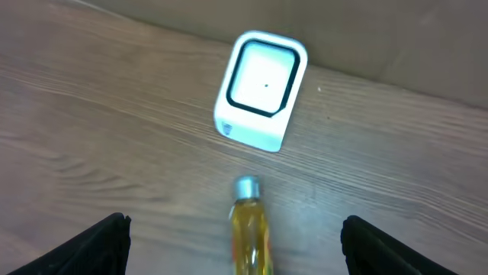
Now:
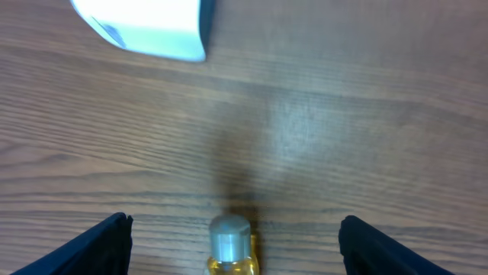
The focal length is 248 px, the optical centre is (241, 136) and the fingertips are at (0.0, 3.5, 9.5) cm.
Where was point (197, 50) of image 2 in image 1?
[277, 145]
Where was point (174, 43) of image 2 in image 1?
[263, 139]
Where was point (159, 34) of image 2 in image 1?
[259, 134]
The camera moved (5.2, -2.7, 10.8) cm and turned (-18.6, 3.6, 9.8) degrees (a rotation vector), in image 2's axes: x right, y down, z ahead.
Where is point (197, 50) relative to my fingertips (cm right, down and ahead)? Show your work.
In image 1: (277, 145)
Lens distortion: small
Corrected for the turn = (277, 145) rotated by (18.6, -3.6, -9.8) degrees = (256, 58)
Shift in x = 256 - 197 = 59 px
Pixels from centre = 256 - 241 = 15 px
Depth = (focal length * move right - pixels from centre * move ahead) / shift = (248 * 5.2 - 15 * 10.8) / 59 = (1289.6 - 162) / 59 = 1127.6 / 59 = 19.1 cm
Right of the camera = (x - centre x) * depth / focal length = (197 - 241) * 19.1 / 248 = -3.4 cm
Down from the camera = (y - centre y) * depth / focal length = (50 - 136) * 19.1 / 248 = -6.6 cm
Offset = (right, down, depth) - fingertips = (-3.4, -6.6, 19.1) - (0.0, 3.5, 9.5) = (-3.4, -10.1, 9.6) cm
Between the fingers? no
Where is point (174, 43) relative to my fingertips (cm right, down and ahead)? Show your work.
In image 1: (263, 139)
Lens distortion: small
Corrected for the turn = (263, 139) rotated by (18.6, -3.6, -9.8) degrees = (241, 54)
Shift in x = 241 - 174 = 67 px
Pixels from centre = 241 - 241 = 0 px
Depth = (focal length * move right - pixels from centre * move ahead) / shift = (248 * 5.2 - 0 * 10.8) / 67 = (1289.6 - 0) / 67 = 1289.6 / 67 = 19.2 cm
Right of the camera = (x - centre x) * depth / focal length = (174 - 241) * 19.2 / 248 = -5.2 cm
Down from the camera = (y - centre y) * depth / focal length = (43 - 136) * 19.2 / 248 = -7.2 cm
Offset = (right, down, depth) - fingertips = (-5.2, -7.2, 19.2) - (0.0, 3.5, 9.5) = (-5.2, -10.7, 9.7) cm
Between the fingers? no
